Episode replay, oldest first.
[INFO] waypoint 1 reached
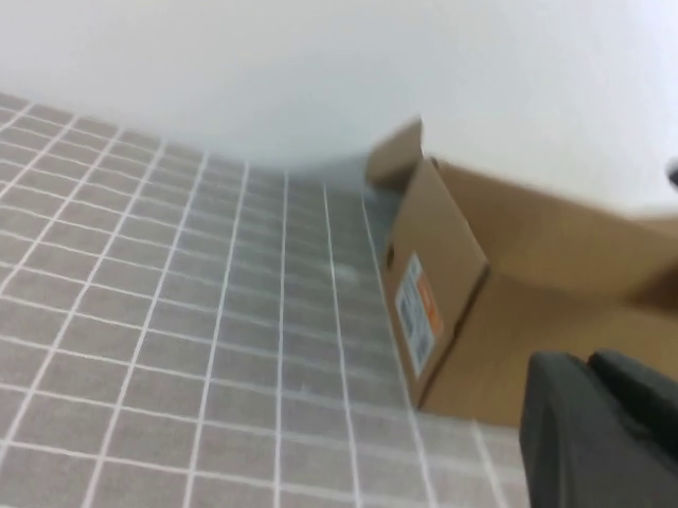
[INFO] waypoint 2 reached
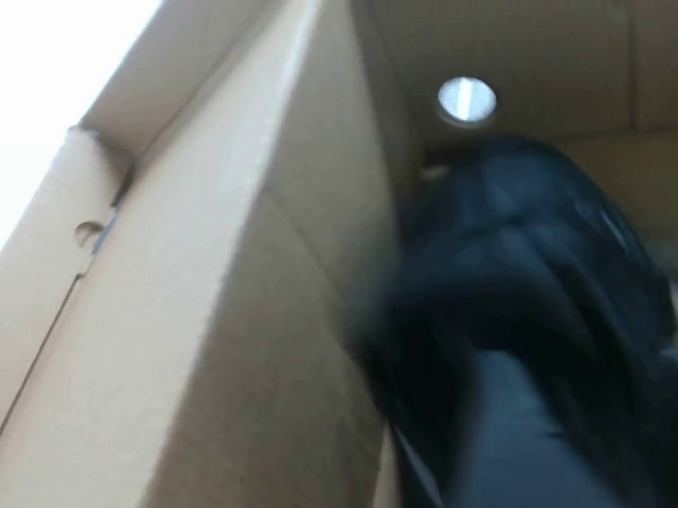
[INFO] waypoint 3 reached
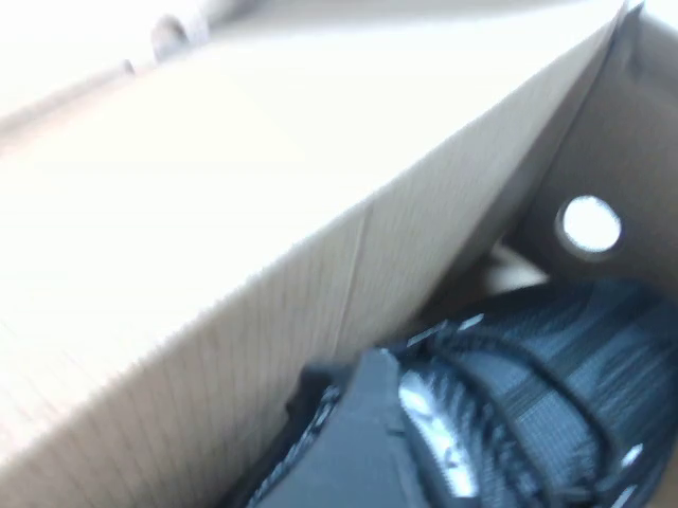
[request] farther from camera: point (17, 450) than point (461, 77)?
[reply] No.
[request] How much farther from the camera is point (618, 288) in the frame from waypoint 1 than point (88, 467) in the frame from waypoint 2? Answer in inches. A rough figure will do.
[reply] 19 inches.
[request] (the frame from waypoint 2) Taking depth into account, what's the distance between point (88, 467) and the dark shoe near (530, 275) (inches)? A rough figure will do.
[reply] ~6 inches.
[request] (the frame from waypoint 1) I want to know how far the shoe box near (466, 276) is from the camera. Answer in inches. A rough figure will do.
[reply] ~17 inches.
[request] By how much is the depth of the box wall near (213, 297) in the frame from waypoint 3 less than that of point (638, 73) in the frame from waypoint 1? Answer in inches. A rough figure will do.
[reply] 24 inches.
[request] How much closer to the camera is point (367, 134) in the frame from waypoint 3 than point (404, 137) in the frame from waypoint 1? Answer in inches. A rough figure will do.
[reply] 22 inches.
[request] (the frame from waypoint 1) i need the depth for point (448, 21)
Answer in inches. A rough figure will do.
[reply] ~28 inches.
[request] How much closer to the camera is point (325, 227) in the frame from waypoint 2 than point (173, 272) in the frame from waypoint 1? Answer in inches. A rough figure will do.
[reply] 11 inches.
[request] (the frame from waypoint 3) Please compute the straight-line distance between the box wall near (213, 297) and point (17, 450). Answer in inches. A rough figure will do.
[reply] ~2 inches.
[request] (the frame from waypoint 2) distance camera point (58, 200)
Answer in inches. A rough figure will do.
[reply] ~14 inches.
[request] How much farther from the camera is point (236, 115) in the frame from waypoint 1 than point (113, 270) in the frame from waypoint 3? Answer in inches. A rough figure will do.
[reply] 24 inches.
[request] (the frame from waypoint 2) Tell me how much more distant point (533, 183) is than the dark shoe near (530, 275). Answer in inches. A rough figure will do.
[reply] ~2 inches.
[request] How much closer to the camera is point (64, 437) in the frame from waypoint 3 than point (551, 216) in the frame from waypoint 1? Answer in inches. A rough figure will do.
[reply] 19 inches.
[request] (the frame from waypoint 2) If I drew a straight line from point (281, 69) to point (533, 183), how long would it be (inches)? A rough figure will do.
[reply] ~4 inches.
